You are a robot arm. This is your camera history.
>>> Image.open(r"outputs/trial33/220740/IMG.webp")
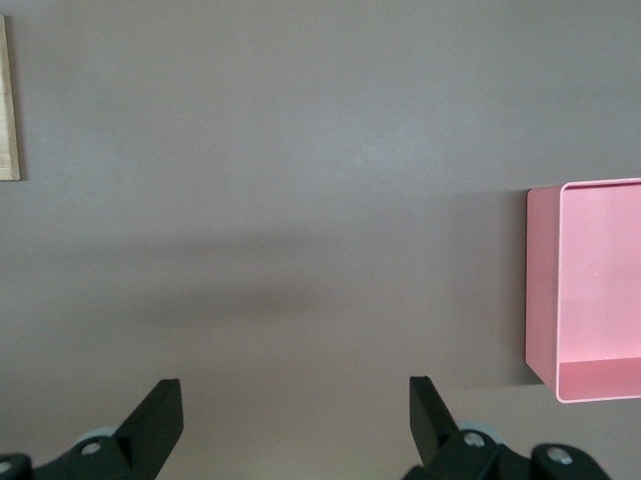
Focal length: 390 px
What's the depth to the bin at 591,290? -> 63.3 centimeters.
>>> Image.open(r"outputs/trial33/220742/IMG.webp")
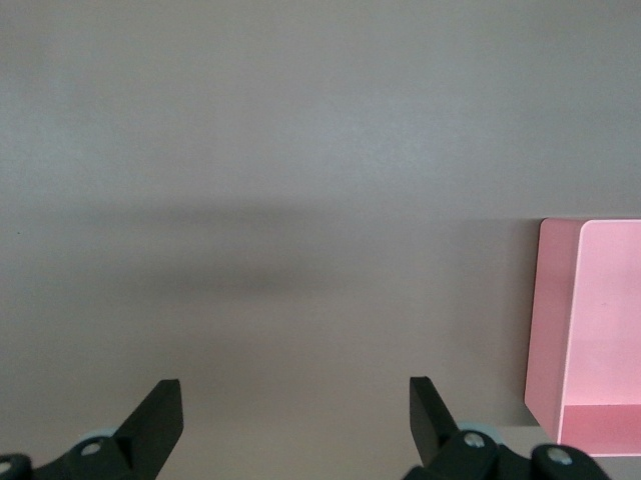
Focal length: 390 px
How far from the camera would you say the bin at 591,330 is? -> 58.3 centimeters.
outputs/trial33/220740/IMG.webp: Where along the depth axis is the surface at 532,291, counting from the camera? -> 60.6 centimeters.
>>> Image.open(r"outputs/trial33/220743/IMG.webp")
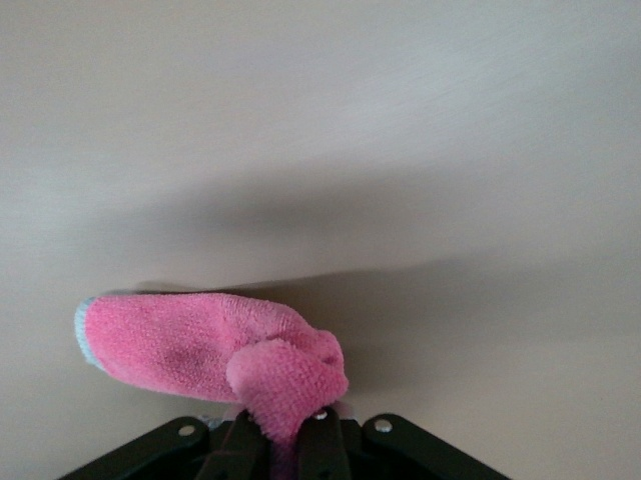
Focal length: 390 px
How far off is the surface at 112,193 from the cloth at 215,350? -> 9.5 centimeters.
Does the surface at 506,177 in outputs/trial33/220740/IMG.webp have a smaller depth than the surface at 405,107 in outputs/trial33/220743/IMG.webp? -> No.
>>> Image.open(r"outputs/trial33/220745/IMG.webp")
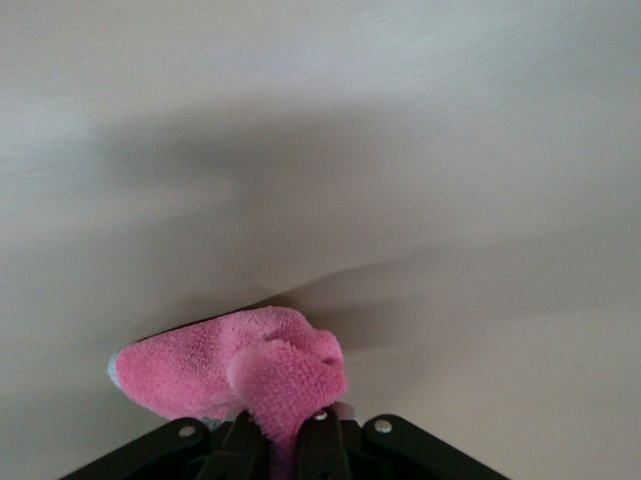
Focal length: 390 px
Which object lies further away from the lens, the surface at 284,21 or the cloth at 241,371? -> The surface at 284,21.
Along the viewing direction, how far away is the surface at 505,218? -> 17.2 centimeters.
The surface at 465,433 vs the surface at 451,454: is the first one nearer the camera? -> No.
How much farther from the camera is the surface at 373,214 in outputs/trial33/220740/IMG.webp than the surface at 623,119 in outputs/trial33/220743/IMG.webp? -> 45.4 centimeters.
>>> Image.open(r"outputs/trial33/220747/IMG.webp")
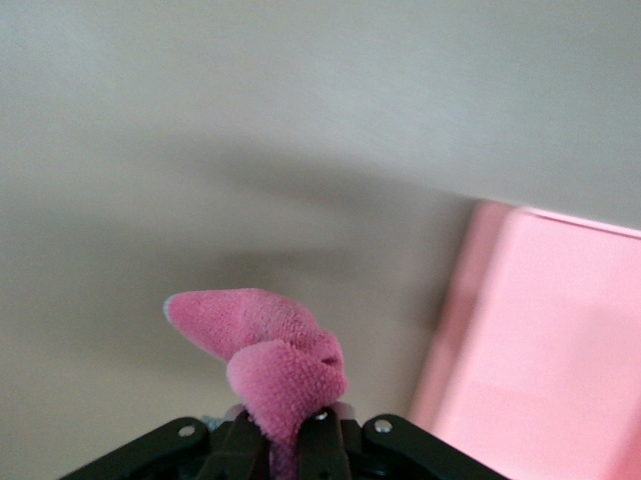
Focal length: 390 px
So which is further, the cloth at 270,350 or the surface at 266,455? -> The cloth at 270,350.
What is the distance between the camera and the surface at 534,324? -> 37.6 centimeters.
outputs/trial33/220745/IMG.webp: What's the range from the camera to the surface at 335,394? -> 12.0 centimeters.
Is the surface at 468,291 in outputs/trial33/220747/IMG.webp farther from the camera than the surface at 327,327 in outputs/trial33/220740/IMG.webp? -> No.
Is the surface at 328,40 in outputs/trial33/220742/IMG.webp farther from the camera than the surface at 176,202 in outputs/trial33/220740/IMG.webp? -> No.
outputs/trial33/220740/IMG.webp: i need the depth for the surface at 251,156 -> 59.4 centimeters.
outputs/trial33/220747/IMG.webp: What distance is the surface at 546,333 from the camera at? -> 37.7 centimeters.
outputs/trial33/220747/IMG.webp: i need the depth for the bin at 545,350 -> 38.2 centimeters.
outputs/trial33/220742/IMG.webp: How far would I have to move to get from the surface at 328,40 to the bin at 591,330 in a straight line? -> 57.2 centimeters.
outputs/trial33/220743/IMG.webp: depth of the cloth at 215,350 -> 15.5 centimeters.
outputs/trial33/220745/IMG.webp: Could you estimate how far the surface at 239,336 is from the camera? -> 14.6 centimeters.
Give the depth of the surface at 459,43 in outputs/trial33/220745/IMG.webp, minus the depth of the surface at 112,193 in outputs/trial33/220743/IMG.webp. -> -3.8 centimeters.
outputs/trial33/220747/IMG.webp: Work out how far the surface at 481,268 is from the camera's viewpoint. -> 36.4 centimeters.
